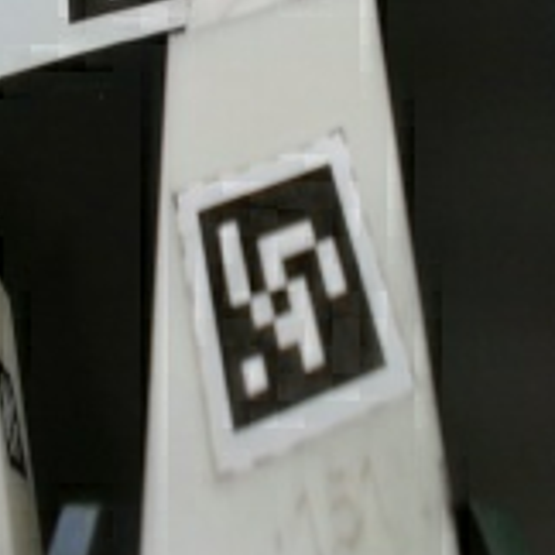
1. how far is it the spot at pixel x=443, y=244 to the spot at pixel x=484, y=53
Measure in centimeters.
Roughly 6.2 cm in a straight line.
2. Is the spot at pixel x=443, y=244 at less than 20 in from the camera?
yes
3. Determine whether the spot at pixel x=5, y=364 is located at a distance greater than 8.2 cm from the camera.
yes
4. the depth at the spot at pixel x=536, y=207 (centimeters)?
Maybe 20.6 cm.
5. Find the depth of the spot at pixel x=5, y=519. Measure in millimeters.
129 mm, roughly.
